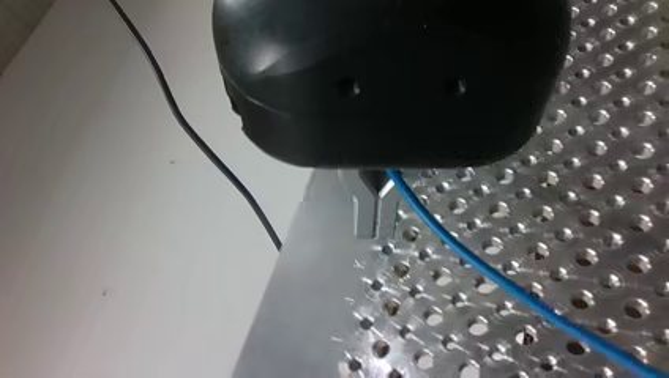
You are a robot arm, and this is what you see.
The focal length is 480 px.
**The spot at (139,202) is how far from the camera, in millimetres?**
1352 millimetres or so.

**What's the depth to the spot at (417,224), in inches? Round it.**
It's about 10 inches away.

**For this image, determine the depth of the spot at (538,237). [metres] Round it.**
Close to 0.22 metres.

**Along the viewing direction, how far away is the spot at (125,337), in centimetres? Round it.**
Looks like 113 centimetres.

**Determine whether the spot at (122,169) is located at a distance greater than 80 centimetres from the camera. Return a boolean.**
True

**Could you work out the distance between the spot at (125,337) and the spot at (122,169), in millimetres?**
Somewhere around 550 millimetres.

